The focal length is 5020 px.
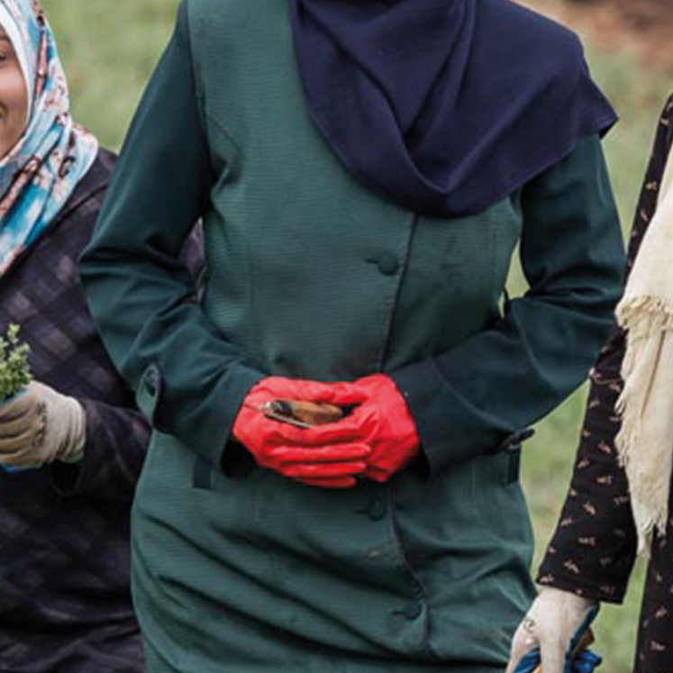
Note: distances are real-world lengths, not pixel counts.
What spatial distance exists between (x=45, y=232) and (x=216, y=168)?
721mm

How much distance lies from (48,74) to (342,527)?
1.21m

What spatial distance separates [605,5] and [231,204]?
18031 mm

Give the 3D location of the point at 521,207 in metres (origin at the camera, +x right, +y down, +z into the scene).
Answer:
(0.25, -0.18, 6.85)

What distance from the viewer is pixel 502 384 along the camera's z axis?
667cm

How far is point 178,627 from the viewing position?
6.89 m

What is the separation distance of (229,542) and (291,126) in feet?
1.90

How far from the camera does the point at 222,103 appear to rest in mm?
6715

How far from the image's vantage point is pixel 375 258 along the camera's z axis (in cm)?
662

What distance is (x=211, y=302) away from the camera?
6.86 m

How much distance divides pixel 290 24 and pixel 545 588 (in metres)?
0.89

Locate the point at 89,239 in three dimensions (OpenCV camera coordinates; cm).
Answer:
(-36, -14, 739)

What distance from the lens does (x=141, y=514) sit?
7.00m

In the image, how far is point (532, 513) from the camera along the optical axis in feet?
47.4

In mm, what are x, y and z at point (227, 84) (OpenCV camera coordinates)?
(-146, -337, 6723)

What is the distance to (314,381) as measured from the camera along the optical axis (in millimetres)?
6680

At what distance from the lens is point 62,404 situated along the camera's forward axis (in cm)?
712

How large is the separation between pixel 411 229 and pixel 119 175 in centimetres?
45
